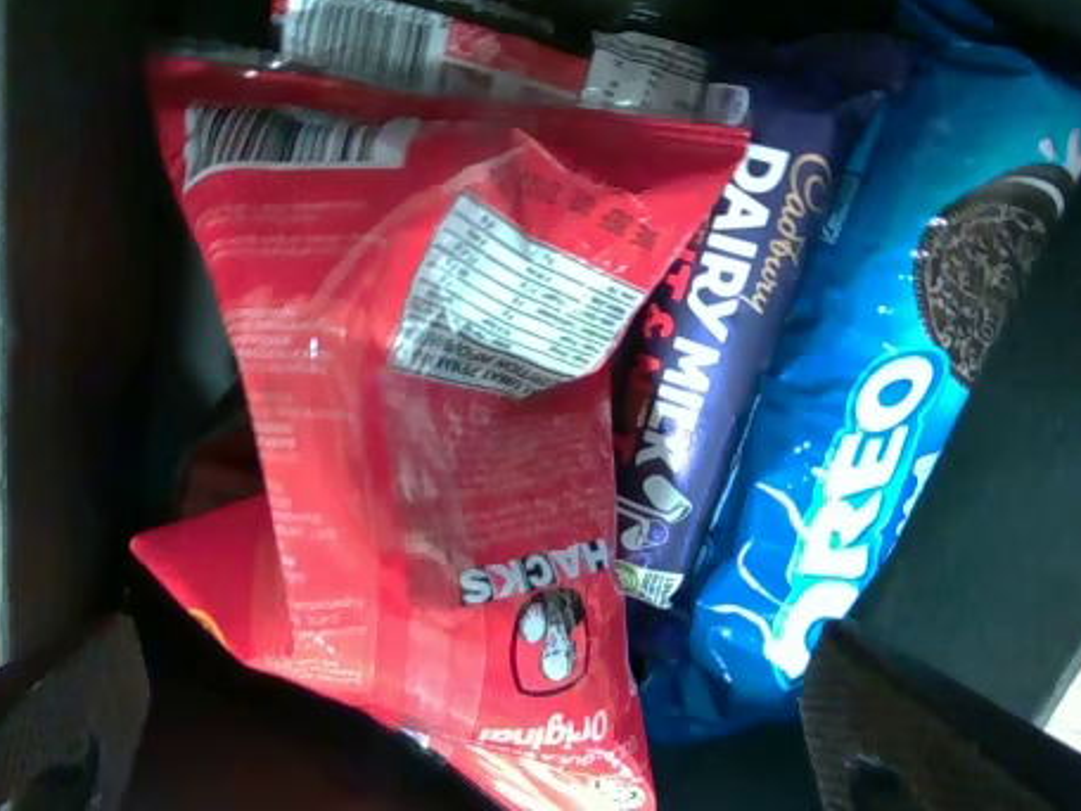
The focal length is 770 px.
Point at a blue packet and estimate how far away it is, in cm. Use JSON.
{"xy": [992, 126], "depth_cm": 13.9}
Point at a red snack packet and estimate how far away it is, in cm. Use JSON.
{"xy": [444, 238], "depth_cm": 11.9}
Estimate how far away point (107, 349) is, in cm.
15.7
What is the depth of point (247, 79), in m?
0.136
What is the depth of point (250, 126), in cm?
12.7
